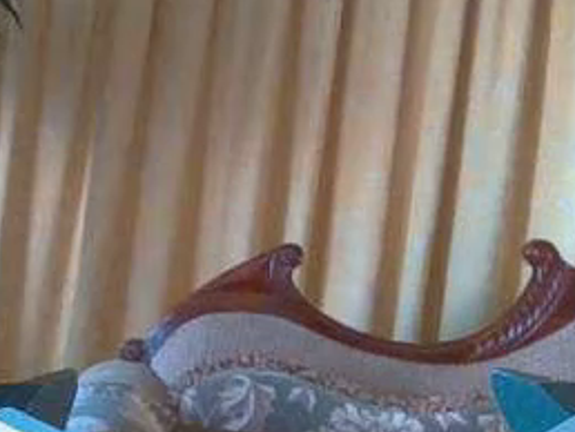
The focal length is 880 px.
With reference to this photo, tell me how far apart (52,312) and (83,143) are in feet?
1.646

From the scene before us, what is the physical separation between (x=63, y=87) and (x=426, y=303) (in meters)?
1.207

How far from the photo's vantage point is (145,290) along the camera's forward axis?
2522 mm

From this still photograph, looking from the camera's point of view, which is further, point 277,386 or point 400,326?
point 400,326

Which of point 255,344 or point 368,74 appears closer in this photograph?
point 255,344

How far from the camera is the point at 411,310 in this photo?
8.275 feet

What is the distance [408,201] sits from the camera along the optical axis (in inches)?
98.58

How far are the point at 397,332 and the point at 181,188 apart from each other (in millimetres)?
737

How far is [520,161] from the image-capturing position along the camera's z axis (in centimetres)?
249.8

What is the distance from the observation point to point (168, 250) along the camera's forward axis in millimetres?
2516

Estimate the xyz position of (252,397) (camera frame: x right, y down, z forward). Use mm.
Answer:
(-67, 345, 1692)

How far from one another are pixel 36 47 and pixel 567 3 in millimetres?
1509

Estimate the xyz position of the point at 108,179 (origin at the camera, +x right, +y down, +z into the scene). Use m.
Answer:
(-0.516, -0.107, 2.506)

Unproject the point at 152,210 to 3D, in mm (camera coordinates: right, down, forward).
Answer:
(-387, -18, 2510)

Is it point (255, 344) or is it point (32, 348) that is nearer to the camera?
point (255, 344)

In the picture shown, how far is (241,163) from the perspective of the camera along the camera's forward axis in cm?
249.8

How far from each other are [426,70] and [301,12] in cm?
38.8

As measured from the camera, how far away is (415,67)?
2.488 m

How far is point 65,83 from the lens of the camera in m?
2.490

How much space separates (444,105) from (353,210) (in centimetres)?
39.0

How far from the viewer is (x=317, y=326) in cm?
195.8
